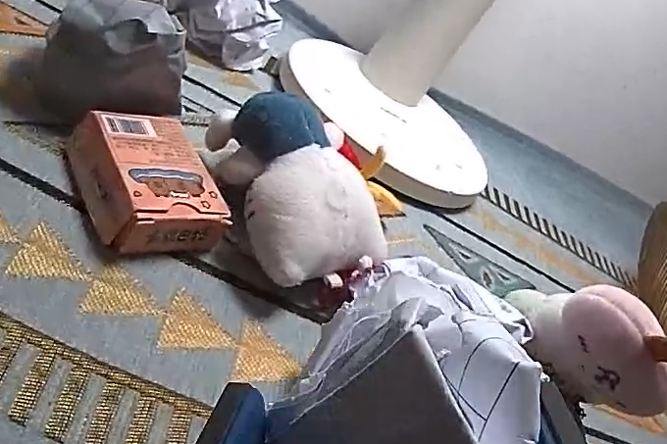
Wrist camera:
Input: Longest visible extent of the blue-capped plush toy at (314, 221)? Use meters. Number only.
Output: 0.074
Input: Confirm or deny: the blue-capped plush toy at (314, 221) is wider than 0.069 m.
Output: no
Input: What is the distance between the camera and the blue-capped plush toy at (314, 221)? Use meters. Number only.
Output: 0.212
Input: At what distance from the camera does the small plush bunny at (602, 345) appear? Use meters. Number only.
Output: 0.192
